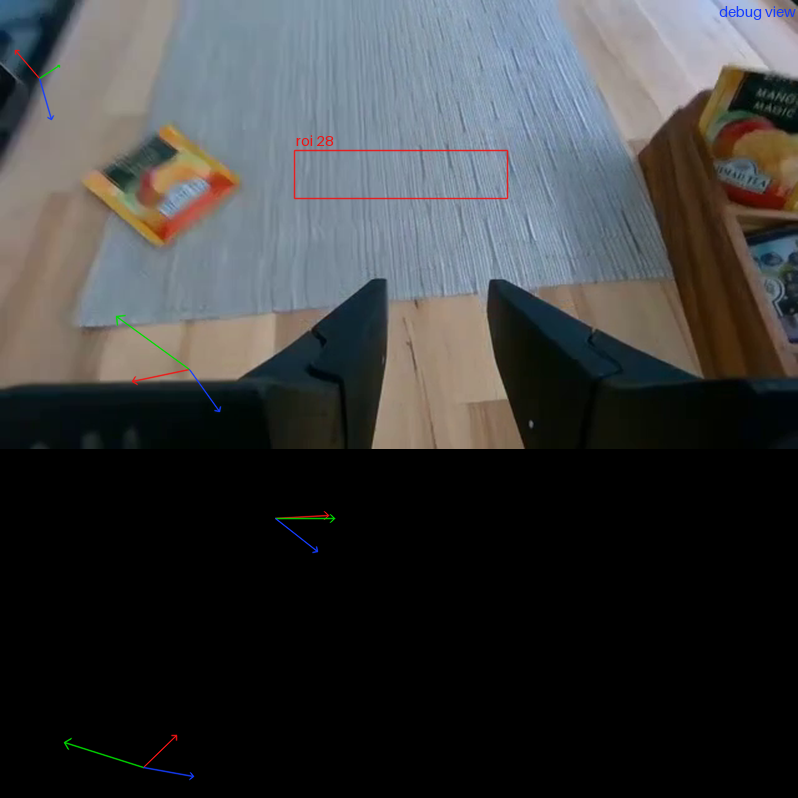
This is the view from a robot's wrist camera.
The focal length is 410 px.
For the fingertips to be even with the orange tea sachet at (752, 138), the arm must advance 0.146 m.
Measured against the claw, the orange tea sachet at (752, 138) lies right.
